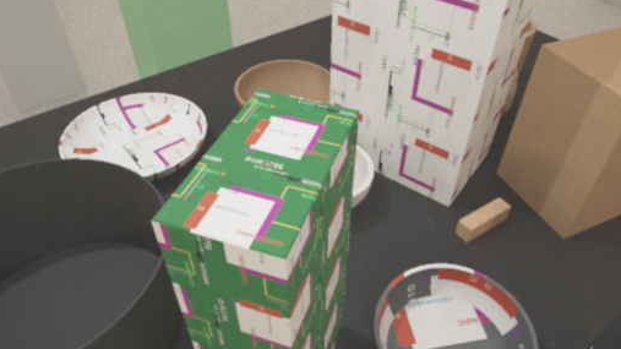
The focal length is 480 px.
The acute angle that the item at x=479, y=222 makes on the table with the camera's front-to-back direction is 58 deg.
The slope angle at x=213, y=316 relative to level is 90 deg.
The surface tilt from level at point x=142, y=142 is 0 deg.
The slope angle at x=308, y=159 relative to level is 0 deg.
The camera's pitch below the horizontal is 44 deg.
